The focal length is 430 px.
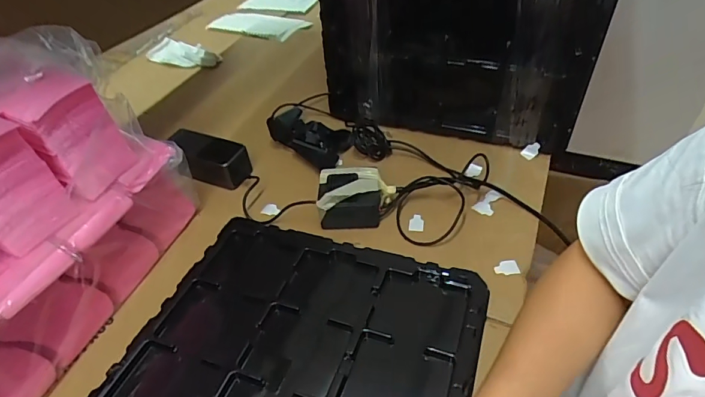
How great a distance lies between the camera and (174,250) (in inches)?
21.84

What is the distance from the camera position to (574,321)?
13.91 inches

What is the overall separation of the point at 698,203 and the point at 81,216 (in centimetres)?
51.6

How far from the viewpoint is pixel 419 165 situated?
0.631m

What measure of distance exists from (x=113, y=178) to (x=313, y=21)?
689 millimetres

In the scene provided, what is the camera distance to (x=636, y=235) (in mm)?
319

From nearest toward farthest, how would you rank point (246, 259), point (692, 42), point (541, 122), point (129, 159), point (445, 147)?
point (129, 159)
point (246, 259)
point (541, 122)
point (445, 147)
point (692, 42)

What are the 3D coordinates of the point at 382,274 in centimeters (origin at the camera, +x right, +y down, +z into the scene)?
(3.5, 8.8, 49.7)

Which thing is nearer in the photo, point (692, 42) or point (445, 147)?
point (445, 147)

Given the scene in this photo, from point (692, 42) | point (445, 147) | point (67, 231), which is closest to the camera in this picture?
point (67, 231)

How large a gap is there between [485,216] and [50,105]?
486mm

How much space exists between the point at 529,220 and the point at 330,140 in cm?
29.8

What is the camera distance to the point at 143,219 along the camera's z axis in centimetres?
51.4

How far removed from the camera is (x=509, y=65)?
1.843 ft

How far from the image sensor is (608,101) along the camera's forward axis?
1221 mm

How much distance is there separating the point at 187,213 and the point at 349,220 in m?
0.220

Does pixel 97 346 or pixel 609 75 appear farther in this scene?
pixel 609 75

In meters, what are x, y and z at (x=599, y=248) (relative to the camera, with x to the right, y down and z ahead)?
(0.200, 0.040, 0.348)

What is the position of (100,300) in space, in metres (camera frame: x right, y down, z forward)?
(-0.281, 0.114, 0.480)

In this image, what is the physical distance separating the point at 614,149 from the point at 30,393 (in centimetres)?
156.2

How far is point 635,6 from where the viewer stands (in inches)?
39.41

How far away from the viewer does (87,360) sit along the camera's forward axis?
45.5 cm

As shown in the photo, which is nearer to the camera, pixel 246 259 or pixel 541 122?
pixel 246 259
